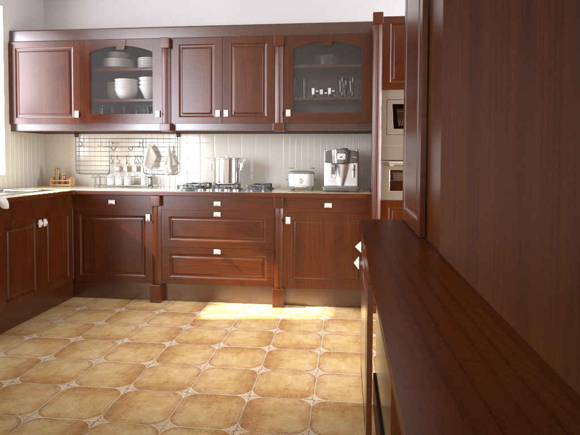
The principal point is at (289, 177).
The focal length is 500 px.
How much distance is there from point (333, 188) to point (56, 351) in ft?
6.63

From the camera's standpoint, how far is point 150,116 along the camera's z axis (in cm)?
376

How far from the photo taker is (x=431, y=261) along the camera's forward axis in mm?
1239

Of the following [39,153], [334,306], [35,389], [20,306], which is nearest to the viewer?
[35,389]

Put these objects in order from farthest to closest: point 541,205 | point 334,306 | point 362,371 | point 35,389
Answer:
point 334,306, point 35,389, point 362,371, point 541,205

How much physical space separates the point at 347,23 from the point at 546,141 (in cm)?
248

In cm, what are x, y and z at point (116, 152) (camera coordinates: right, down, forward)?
(-148, -22, 428)

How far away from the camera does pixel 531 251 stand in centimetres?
135

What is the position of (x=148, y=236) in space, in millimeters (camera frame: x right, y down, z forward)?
(-1040, 433, 3669)

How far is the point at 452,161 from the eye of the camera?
4.47 feet

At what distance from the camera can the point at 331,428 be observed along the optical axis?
76.9 inches

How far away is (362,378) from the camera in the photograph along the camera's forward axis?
1901 mm

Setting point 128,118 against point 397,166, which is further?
point 128,118

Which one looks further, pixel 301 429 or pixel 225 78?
pixel 225 78

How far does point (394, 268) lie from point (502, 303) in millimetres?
412

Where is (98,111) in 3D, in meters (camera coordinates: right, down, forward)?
(-1.45, -0.50, 3.81)

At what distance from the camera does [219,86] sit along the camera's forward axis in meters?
3.69

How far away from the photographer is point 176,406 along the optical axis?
2122mm

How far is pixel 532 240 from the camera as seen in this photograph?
4.42ft

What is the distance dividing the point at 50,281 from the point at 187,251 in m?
0.95

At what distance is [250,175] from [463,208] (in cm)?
291

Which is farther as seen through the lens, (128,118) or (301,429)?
(128,118)

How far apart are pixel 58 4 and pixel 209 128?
73.5 inches
